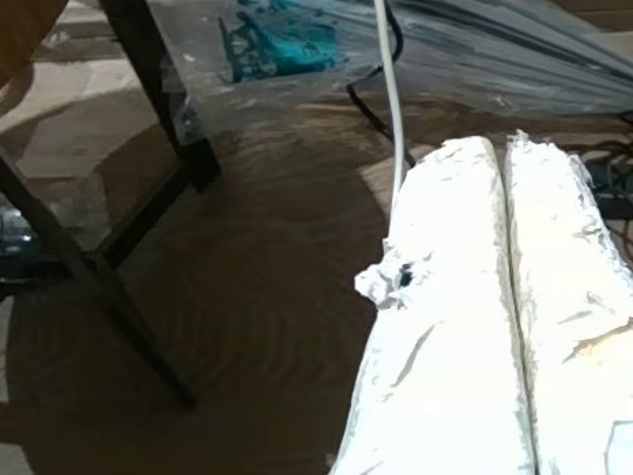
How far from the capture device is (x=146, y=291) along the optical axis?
0.802 metres

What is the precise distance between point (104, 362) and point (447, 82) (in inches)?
15.40

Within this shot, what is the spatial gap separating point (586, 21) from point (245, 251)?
16.03 inches

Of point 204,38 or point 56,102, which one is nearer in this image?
point 204,38

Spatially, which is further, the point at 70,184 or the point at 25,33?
the point at 70,184

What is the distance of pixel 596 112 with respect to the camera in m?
0.791

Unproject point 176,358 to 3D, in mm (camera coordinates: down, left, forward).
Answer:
(104, 117, 767)

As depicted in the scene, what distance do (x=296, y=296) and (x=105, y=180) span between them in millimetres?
232

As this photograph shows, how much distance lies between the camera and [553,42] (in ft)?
2.545

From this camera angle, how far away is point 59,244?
51.9 centimetres

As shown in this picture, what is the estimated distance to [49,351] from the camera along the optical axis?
790mm

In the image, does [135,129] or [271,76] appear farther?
[135,129]

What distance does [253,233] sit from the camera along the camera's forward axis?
811 mm

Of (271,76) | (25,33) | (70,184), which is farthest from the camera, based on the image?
(70,184)

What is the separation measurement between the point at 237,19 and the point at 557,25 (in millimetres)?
287

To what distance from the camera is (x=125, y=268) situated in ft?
2.678

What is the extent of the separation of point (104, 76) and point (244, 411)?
397mm

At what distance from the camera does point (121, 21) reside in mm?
646

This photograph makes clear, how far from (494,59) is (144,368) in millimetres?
409

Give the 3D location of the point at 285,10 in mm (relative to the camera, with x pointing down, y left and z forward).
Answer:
(-189, 25, 734)

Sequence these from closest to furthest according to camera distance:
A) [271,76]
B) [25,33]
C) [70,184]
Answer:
[25,33], [271,76], [70,184]

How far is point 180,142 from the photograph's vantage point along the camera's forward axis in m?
0.755

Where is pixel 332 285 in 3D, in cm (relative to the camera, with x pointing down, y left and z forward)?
(4.2, -1.5, 77.4)
